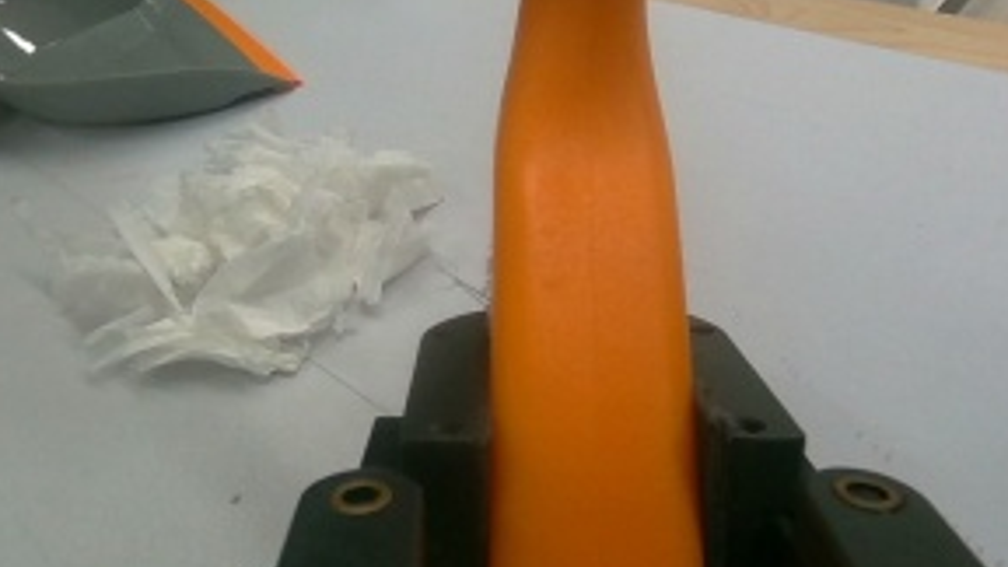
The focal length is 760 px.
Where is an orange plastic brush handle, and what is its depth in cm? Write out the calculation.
Position in the image: (596, 509)
Endpoints: (495, 332), (687, 332)
Size in pixels = 687 - 495 = 192 px
True size ≈ 2.1 cm
Distance from the camera = focal length × true size / size in pixels = 760 × 2.1 / 192 = 8.3 cm
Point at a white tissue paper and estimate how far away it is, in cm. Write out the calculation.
Position in the image: (236, 271)
Endpoints: (91, 358), (412, 157)
Size in pixels = √((412 - 91)² + (358 - 157)²) = 379 px
True size ≈ 13.4 cm
Distance from the camera = focal length × true size / size in pixels = 760 × 13.4 / 379 = 26.9 cm
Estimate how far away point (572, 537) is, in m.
0.076
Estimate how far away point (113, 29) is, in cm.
47.7
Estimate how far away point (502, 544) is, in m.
0.077
